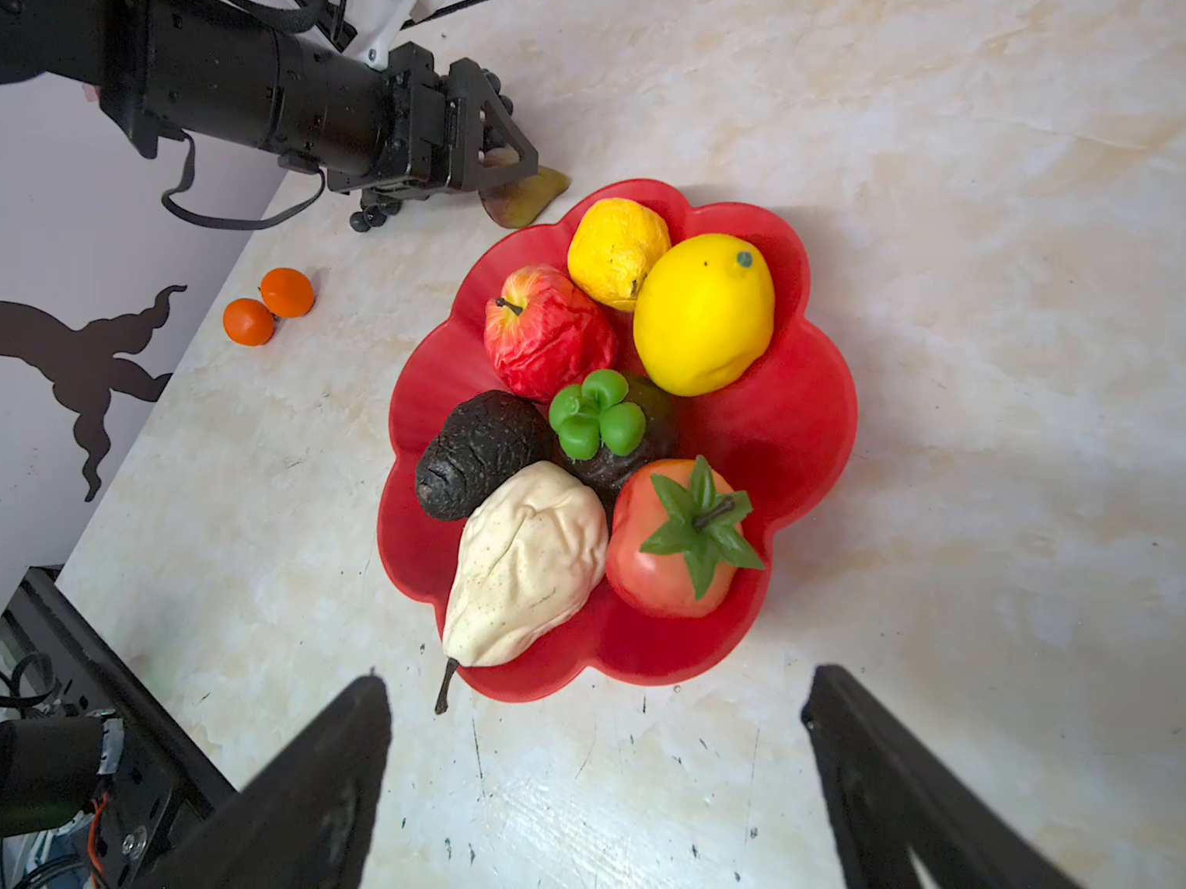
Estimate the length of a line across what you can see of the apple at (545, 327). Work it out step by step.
Physical span ≈ 6.5 cm
Edges: (489, 359), (595, 300)
Apparent span = √((595 − 489)² + (359 − 300)²) = 121 px
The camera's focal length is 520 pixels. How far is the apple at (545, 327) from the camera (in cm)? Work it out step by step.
Depth = focal length × physical span ÷ apparent span = 520 × 6.5 ÷ 121 = 27.9 cm
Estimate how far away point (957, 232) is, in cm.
26.1
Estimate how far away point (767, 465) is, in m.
0.242
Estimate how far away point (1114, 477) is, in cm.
20.0
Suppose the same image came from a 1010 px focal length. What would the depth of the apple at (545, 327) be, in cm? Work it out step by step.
Depth = focal length × physical span ÷ apparent span = 1010 × 6.5 ÷ 121 = 54.3 cm
